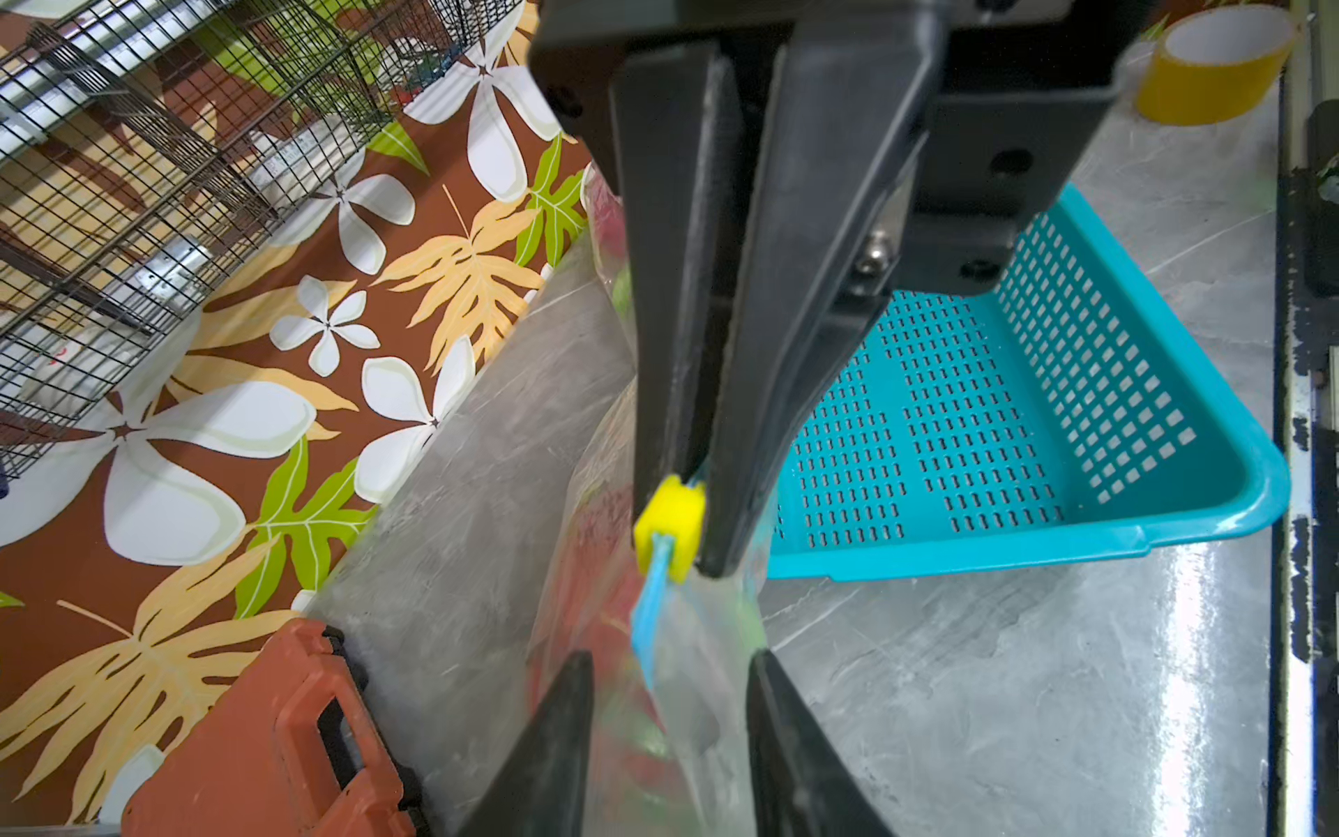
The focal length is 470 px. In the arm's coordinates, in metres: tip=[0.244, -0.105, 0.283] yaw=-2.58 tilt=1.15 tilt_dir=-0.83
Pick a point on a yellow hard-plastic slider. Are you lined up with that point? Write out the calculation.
Yellow hard-plastic slider: pixel (670, 525)
Where the gripper would land if it went straight down: (824, 755)
Offset right in the picture ≈ 0.014 m, ignoring height (the point only appears left of the landing spot because of the viewpoint)
Offset up in the picture ≈ 0.015 m
Picture right, in the arm's axes = (cos(yaw), sin(yaw)) = (cos(-2.58), sin(-2.58)) = (-0.846, -0.533)
Picture up, in the arm's axes = (-sin(yaw), cos(yaw)) = (0.533, -0.846)
Move = offset right * picture right + offset up * picture up = 0.014 * (-0.846, -0.533) + 0.015 * (0.533, -0.846) = (-0.004, -0.020) m
Goal = tip + move = (0.244, -0.105) + (-0.004, -0.020) = (0.240, -0.125) m
Distance to move = sqrt((-0.004)^2 + (-0.020)^2) = 0.02040 m
Lined up (within 0.02 m)? 0.02040 >= 0.02, so no
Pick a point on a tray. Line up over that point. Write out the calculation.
Tray: pixel (1015, 405)
Where the gripper would land if it went straight down: (824, 755)
Offset right in the picture ≈ 0.186 m
Offset up in the picture ≈ 0.207 m
Picture right, in the arm's axes = (cos(yaw), sin(yaw)) = (cos(-2.58), sin(-2.58)) = (-0.846, -0.533)
Picture up, in the arm's axes = (-sin(yaw), cos(yaw)) = (0.533, -0.846)
Move = offset right * picture right + offset up * picture up = 0.186 * (-0.846, -0.533) + 0.207 * (0.533, -0.846) = (-0.047, -0.274) m
Goal = tip + move = (0.244, -0.105) + (-0.047, -0.274) = (0.197, -0.379) m
Distance to move = sqrt((-0.047)^2 + (-0.274)^2) = 0.278 m
Lined up before the move (within 0.02 m)? 0.278 >= 0.02, so no
